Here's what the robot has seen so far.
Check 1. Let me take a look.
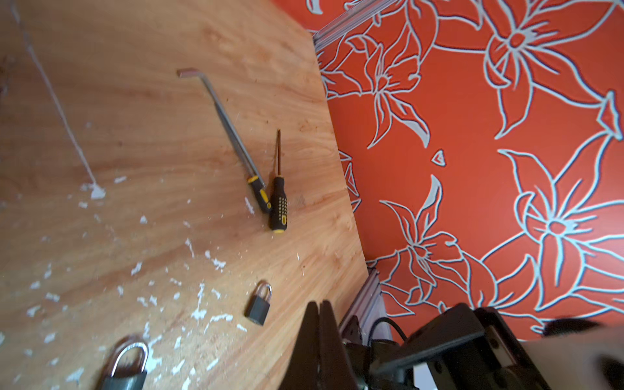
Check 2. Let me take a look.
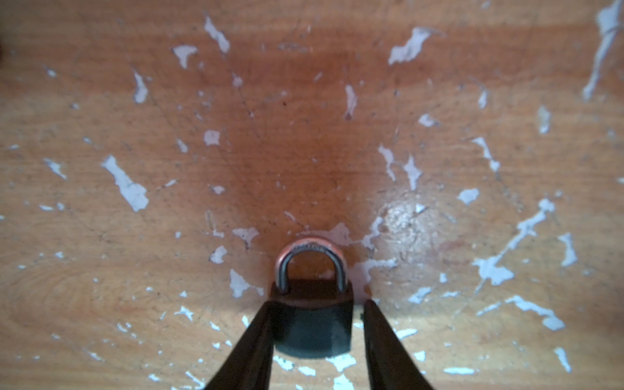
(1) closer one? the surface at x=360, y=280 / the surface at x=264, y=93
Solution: The surface at x=264, y=93
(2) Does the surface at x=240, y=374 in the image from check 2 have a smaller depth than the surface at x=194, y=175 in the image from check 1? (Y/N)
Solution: Y
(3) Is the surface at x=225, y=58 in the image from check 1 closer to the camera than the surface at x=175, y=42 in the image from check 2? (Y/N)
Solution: N
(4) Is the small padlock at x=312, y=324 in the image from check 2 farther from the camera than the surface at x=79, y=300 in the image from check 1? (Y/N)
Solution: N
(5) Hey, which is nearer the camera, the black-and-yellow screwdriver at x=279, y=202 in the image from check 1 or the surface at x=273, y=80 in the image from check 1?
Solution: The black-and-yellow screwdriver at x=279, y=202 in the image from check 1
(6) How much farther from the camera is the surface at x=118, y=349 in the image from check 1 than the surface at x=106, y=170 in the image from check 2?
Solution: 11.9 centimeters
